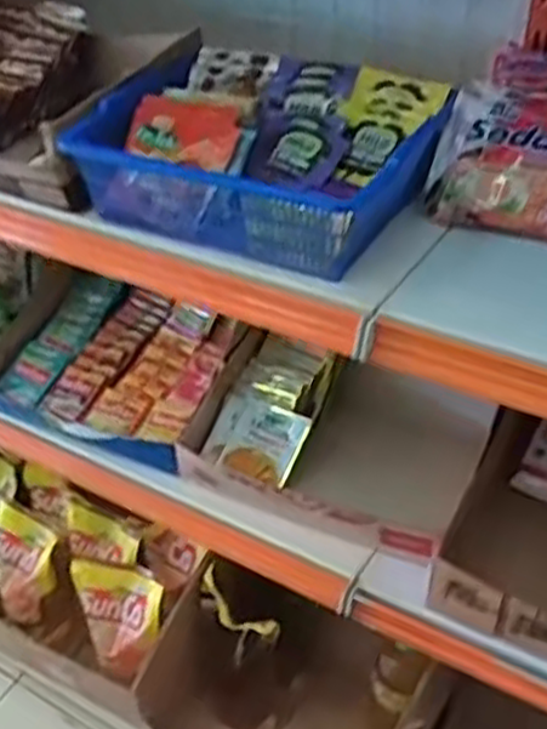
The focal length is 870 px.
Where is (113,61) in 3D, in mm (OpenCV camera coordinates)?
(-189, -354, 1045)

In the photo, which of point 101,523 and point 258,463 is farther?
point 101,523

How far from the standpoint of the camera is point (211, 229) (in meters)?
0.784

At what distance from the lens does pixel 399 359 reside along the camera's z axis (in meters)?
0.711

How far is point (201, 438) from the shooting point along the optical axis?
1049 mm

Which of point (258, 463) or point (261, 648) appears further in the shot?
point (261, 648)

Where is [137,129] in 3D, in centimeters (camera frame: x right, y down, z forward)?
(-12.9, -22.2, 84.0)

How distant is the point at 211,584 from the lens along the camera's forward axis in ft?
3.822

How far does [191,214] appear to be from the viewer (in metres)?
0.786

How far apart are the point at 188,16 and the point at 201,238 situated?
52.1cm

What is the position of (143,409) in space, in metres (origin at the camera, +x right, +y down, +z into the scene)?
(-0.174, 0.060, 1.159)

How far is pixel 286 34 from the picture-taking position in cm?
108.4

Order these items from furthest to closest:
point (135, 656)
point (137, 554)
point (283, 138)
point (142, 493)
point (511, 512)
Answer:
1. point (137, 554)
2. point (135, 656)
3. point (142, 493)
4. point (511, 512)
5. point (283, 138)

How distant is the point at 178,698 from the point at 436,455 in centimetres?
49.9

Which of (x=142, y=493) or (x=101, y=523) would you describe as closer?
(x=142, y=493)

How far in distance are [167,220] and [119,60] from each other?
0.335 m

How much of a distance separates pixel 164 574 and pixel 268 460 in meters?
0.332

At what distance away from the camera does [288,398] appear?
1.096 metres

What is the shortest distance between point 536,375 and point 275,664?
0.726 m

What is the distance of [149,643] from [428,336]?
2.292 ft

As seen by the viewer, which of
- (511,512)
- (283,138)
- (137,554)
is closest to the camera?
(283,138)

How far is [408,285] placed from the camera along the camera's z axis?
71.1 cm

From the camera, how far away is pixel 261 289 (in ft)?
2.463
